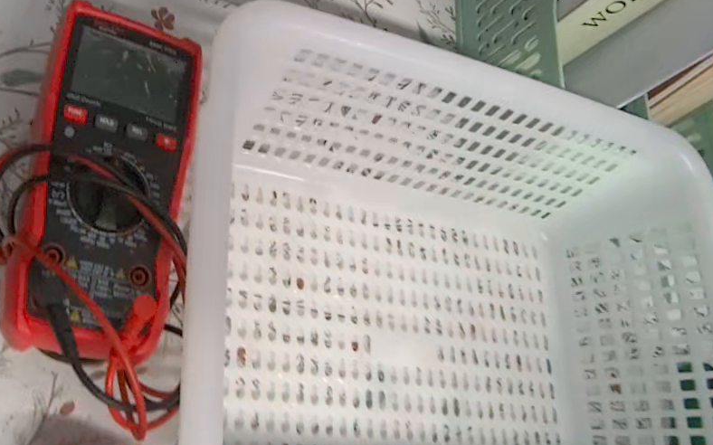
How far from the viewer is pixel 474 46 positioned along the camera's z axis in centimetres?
51.1

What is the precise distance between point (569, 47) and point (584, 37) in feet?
0.040

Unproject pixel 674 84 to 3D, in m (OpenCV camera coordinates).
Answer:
(0.218, -0.092, 0.499)

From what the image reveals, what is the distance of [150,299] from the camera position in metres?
0.248

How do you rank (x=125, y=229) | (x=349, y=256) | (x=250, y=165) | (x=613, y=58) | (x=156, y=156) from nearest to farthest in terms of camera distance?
(x=125, y=229)
(x=156, y=156)
(x=250, y=165)
(x=349, y=256)
(x=613, y=58)

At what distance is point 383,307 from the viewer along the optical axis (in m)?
0.406

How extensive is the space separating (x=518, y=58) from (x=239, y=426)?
0.308m

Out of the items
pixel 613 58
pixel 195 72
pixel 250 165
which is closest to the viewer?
pixel 195 72

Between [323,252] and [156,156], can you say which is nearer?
[156,156]

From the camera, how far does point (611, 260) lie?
47.5cm

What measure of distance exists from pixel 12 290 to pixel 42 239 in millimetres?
26

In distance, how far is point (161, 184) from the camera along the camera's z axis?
292 mm

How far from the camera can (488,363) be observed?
0.442 metres

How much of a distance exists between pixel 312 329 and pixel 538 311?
187mm

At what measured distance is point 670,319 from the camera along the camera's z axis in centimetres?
43.6

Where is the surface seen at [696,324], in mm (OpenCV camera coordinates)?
(199, 59, 428)

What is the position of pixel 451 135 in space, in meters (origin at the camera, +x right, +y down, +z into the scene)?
(0.053, -0.049, 0.393)

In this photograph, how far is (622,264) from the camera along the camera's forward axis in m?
0.468

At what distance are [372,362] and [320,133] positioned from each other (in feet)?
0.448

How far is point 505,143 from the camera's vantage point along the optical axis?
16.09 inches

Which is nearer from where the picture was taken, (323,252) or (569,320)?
(323,252)

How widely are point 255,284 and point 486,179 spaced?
174 millimetres

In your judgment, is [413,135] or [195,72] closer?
[195,72]
